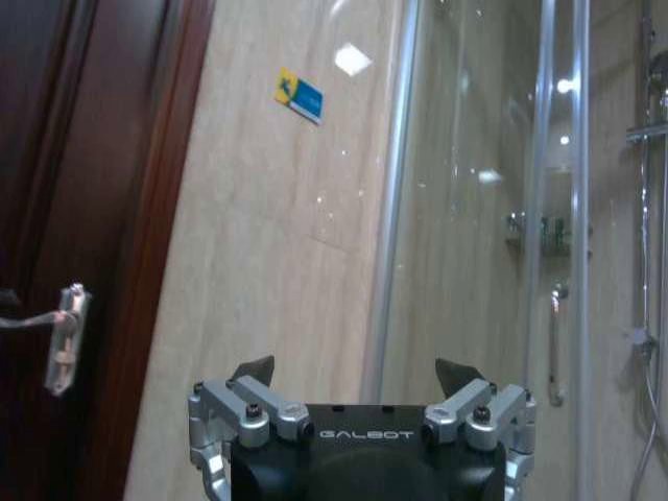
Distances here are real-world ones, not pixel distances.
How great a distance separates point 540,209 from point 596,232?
860mm

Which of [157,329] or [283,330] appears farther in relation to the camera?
[283,330]

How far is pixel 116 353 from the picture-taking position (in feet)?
1.80

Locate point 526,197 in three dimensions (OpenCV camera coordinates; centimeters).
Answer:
(35.3, -7.6, 65.6)

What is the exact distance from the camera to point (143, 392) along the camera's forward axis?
582 millimetres

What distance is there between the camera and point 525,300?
61.7 cm

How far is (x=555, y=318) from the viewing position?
571 mm

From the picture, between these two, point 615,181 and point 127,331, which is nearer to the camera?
point 127,331

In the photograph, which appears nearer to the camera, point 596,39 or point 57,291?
point 57,291

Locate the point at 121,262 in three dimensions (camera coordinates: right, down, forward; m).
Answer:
(-0.399, 0.017, 0.601)

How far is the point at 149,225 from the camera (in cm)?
58.6

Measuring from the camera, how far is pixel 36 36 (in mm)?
598

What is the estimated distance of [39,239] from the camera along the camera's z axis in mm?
585

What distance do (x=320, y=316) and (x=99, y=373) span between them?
1.411ft

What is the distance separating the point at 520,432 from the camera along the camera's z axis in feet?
0.48

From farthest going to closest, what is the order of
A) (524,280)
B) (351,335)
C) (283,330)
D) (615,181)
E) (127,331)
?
(615,181), (351,335), (283,330), (524,280), (127,331)

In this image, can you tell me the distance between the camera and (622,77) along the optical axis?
1.29 meters

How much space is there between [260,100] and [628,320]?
1.29 m

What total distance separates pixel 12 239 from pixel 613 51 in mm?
1861

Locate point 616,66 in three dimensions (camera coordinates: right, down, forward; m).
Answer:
(1.045, -0.528, 1.312)

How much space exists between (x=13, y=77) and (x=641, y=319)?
5.537 ft

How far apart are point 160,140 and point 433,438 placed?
63.7 centimetres

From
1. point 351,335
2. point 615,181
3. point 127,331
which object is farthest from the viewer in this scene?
point 615,181
